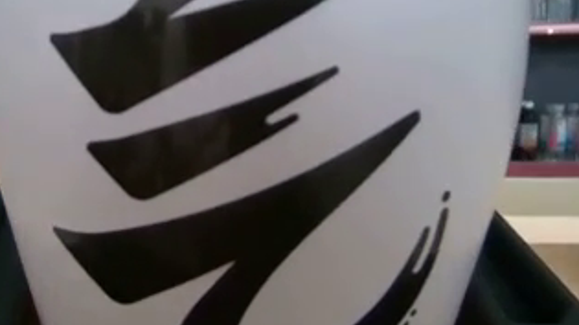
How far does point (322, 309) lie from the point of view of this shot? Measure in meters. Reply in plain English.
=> The camera is separated from point (322, 309) by 0.071 m.
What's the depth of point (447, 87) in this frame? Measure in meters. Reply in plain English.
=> As far as I can tell, point (447, 87) is 0.066 m from the camera.
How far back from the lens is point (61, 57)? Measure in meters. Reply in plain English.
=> Point (61, 57) is at a depth of 0.059 m.
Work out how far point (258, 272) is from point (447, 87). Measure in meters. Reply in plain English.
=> The direct distance between point (258, 272) and point (447, 87) works out to 0.028 m.
